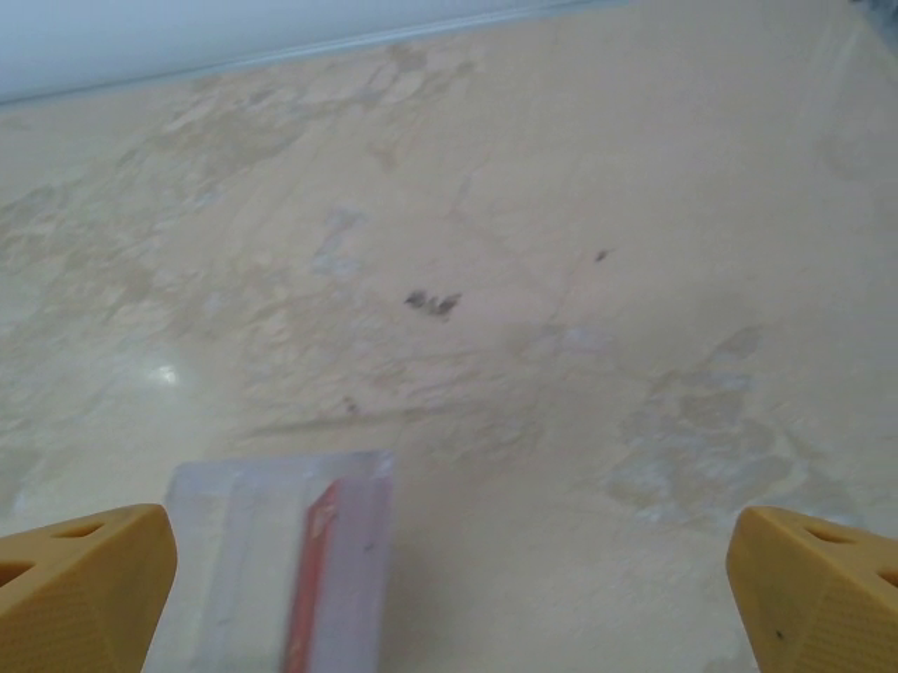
You point straight at the case at x=239, y=561 after moving 10 cm left and 14 cm down.
